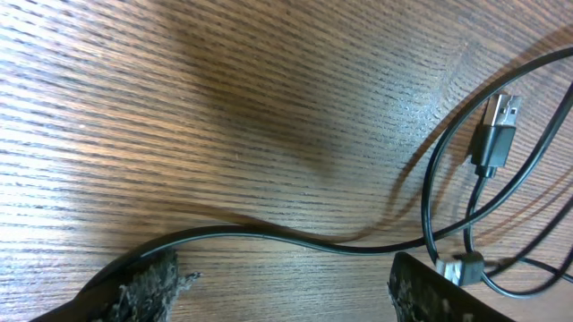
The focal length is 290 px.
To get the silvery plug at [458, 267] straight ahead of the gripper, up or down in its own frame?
Shift down.

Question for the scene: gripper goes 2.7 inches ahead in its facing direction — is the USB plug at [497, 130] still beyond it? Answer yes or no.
no

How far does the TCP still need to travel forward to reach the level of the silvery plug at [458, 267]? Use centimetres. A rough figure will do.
Looks like 5 centimetres.

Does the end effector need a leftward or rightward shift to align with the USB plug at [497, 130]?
That's right.

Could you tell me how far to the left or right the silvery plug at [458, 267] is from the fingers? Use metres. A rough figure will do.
Approximately 0.10 metres right.

